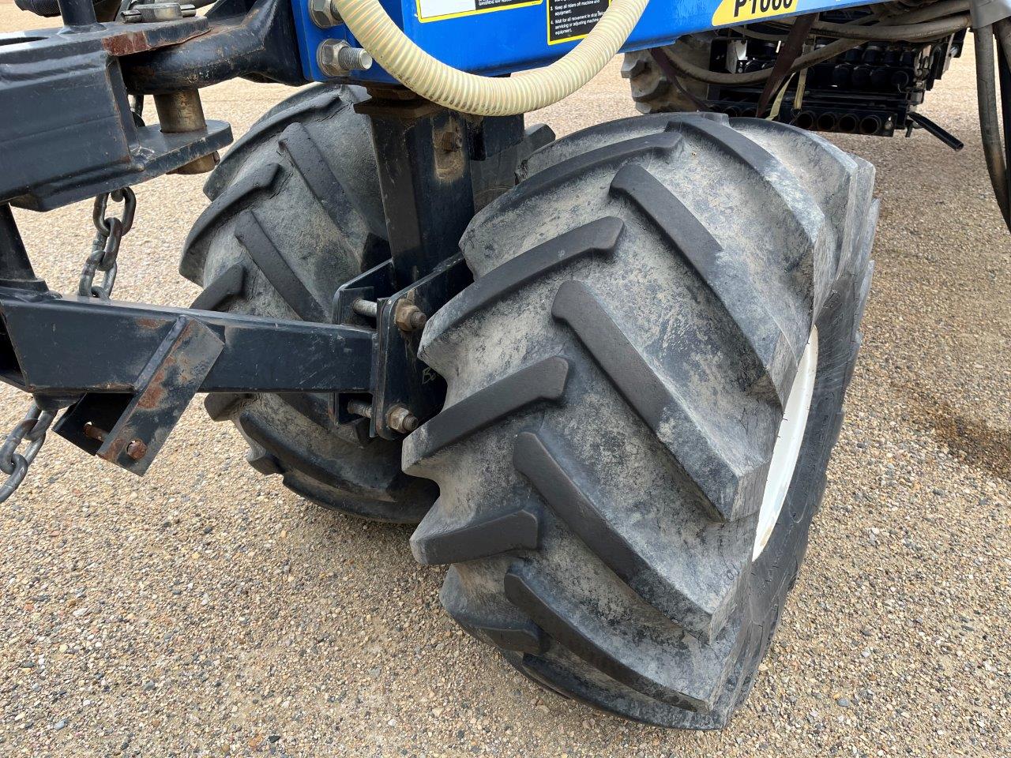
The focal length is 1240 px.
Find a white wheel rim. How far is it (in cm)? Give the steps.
Position in the image: (787, 446)
Opposite edges: (753, 559), (816, 327)
Size in the image = √((816 − 753)² + (559 − 327)²) = 240 px
Real size ≈ 36.3 cm
Depth = focal length × real size / size in the image = 1240 × 36.3 / 240 = 187.6 cm
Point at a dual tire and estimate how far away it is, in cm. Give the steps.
Position in the image: (619, 403)
Opposite edges: (508, 660), (735, 119)
Size in the image = √((735 − 508)² + (660 − 119)²) = 587 px
Real size ≈ 65.6 cm
Depth = focal length × real size / size in the image = 1240 × 65.6 / 587 = 138.6 cm
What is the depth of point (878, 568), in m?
1.97
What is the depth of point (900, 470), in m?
2.21
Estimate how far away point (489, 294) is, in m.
1.36
